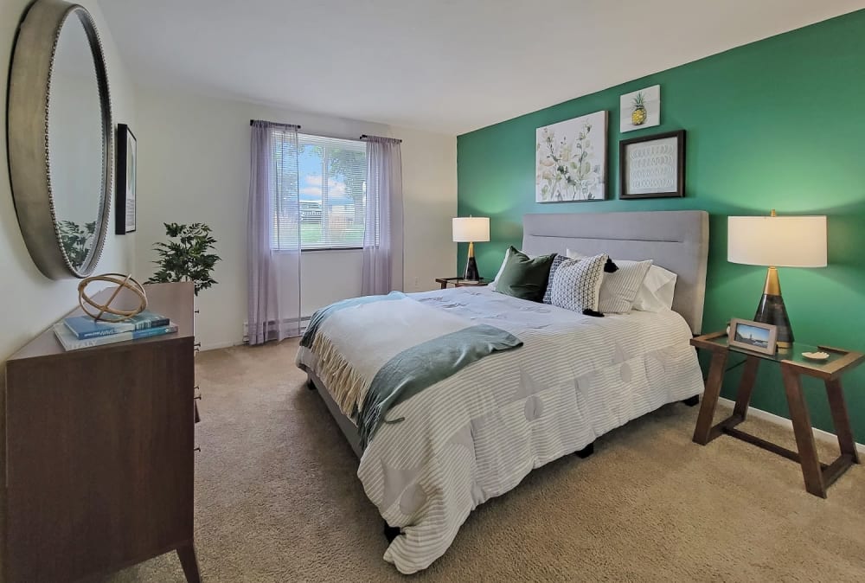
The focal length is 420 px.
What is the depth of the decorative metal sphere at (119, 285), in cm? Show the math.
Edge pixels: (78, 298), (147, 298)
Real size: about 22.0 cm
Size in pixels = 147 - 78 = 69 px
Depth = focal length * real size / size in pixels = 420 * 22.0 / 69 = 133.9 cm
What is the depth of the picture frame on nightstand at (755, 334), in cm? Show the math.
Edge pixels: (727, 332), (776, 342)
Real size: about 27.2 cm
Size in pixels = sqrt((776 - 727)^2 + (342 - 332)^2) = 50 px
Depth = focal length * real size / size in pixels = 420 * 27.2 / 50 = 228.5 cm
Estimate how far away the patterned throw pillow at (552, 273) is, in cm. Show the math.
Edge pixels: (562, 255), (542, 302)
Real size: about 38.3 cm
Size in pixels = sqrt((562 - 542)^2 + (302 - 255)^2) = 51 px
Depth = focal length * real size / size in pixels = 420 * 38.3 / 51 = 315.4 cm
